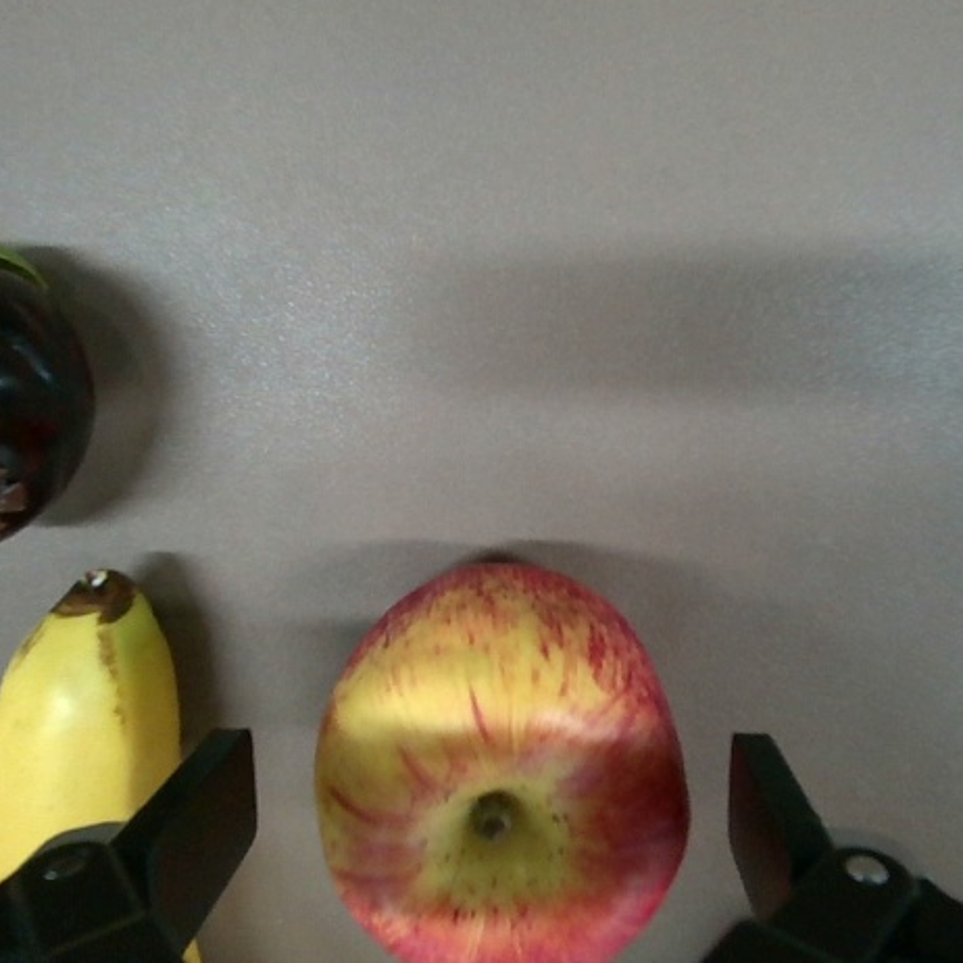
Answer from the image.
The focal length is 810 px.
banana pixel ... <80, 741>
the tape @ <193, 150> offset left or right ... tape not found
